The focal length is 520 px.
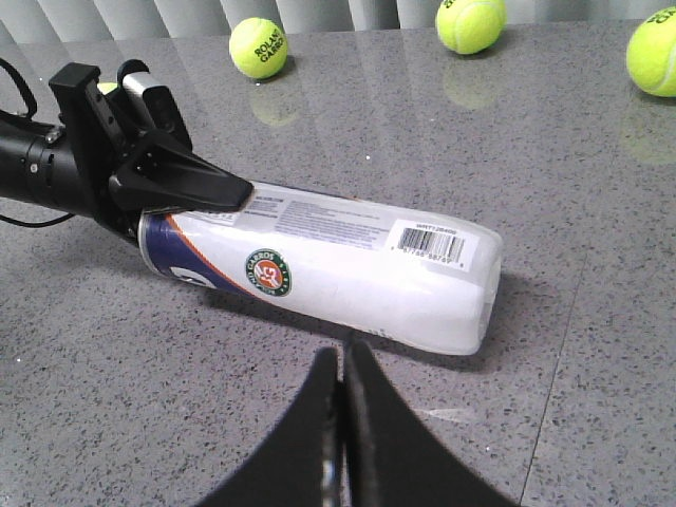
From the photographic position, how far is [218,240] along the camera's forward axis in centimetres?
29.3

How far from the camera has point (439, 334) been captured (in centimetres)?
24.7

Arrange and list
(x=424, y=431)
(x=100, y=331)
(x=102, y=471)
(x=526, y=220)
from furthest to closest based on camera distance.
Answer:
(x=100, y=331), (x=526, y=220), (x=102, y=471), (x=424, y=431)

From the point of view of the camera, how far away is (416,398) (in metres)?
0.27

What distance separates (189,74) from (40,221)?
298 mm

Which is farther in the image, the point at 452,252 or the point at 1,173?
the point at 1,173

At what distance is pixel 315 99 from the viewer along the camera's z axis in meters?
0.55

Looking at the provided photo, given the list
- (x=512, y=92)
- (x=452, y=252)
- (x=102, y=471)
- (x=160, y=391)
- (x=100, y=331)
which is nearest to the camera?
(x=452, y=252)

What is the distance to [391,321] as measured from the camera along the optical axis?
0.25 metres

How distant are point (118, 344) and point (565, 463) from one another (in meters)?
0.28

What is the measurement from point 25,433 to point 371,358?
305mm

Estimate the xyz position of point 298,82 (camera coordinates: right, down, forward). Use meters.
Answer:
(-0.050, -0.182, 0.590)

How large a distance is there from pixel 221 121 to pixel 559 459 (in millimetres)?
470

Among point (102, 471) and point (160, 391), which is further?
point (160, 391)

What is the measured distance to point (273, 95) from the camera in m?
0.58

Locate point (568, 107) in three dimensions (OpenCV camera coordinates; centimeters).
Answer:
(18.2, -10.8, 41.8)

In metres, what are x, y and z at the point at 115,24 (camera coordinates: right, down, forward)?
(-0.395, -0.380, 0.910)

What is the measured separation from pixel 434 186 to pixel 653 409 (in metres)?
0.21

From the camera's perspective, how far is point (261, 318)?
1.101ft

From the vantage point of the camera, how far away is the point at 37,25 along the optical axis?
0.99 metres

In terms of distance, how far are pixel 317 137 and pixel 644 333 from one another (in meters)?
0.32

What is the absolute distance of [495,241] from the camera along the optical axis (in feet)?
0.85

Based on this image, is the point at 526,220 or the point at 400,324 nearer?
the point at 400,324
